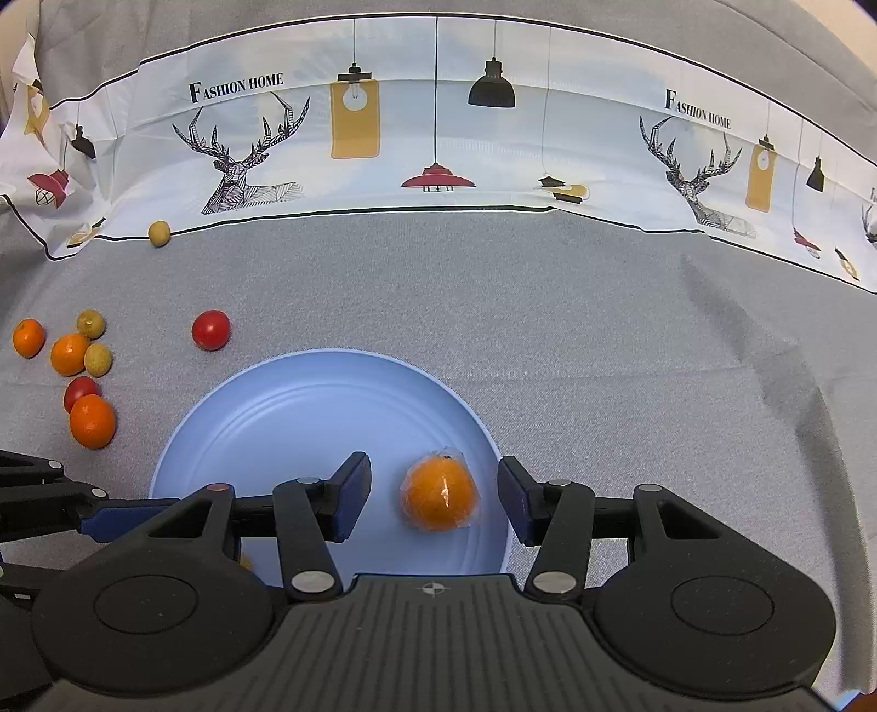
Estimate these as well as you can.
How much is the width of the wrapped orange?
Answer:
The breadth of the wrapped orange is about 0.038 meters.
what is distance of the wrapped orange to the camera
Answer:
The range from the camera to the wrapped orange is 0.190 meters.
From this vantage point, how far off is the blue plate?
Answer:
The distance between the camera and the blue plate comes out to 0.246 meters.
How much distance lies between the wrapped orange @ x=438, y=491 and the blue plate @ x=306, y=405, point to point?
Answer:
Taking depth into account, the wrapped orange and the blue plate are 0.106 meters apart.
